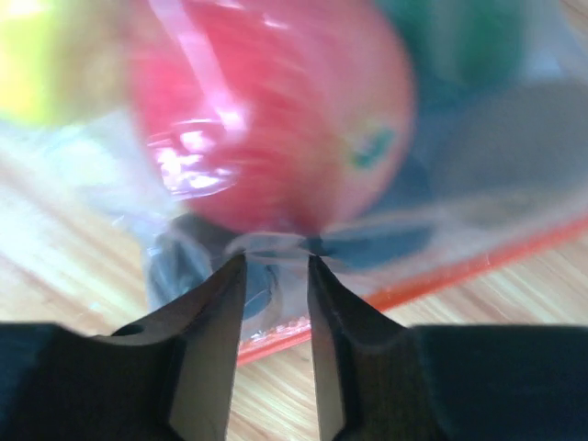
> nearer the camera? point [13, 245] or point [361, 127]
point [361, 127]
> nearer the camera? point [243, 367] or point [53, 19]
point [53, 19]
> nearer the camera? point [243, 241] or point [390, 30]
point [390, 30]
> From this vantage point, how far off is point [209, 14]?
about 163 mm
